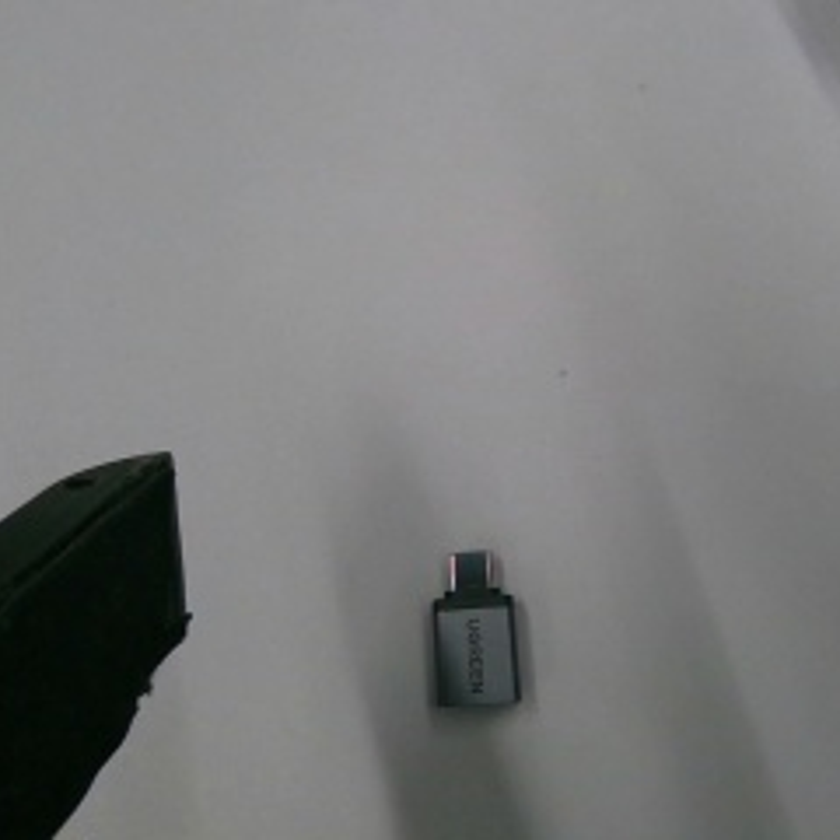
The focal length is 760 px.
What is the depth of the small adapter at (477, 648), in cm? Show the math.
Real span ≈ 2.6 cm
Opposite edges: (477, 554), (477, 705)
Apparent span = 705 - 554 = 151 px
Distance from the camera = focal length × real span / apparent span = 760 × 2.6 / 151 = 13.1 cm
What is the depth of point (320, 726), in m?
0.134
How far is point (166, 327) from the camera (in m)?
0.161
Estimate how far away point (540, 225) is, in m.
0.164
